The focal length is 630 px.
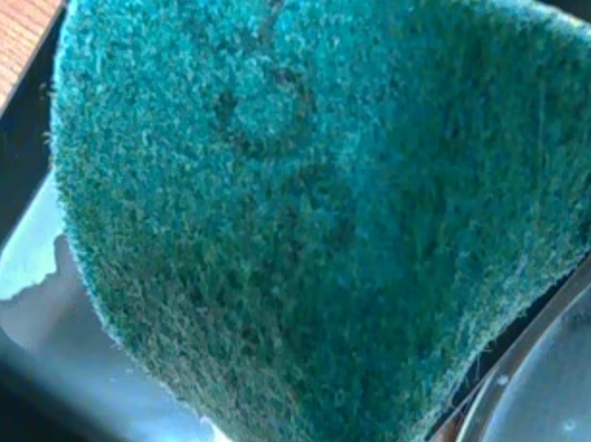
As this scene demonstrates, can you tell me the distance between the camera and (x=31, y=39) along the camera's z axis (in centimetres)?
24.9

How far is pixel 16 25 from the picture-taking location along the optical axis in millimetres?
249

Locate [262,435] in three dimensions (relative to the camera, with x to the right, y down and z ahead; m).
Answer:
(-0.003, 0.023, 0.066)

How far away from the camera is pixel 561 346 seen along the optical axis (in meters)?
0.241

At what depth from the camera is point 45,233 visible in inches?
10.31

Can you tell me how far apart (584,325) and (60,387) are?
0.221 meters

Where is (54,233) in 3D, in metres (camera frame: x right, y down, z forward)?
(-0.099, 0.005, 0.262)

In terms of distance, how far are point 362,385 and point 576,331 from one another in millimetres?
207

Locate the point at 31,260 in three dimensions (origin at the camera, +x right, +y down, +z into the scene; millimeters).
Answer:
(-110, 17, 265)

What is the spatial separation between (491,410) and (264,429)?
0.687 ft

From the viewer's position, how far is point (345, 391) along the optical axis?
62 millimetres

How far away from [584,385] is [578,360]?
0.011 metres

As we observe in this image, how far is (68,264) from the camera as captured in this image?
0.864 ft

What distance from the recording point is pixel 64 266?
0.865ft

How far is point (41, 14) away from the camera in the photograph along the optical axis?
247 mm

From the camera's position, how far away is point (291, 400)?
0.208 feet
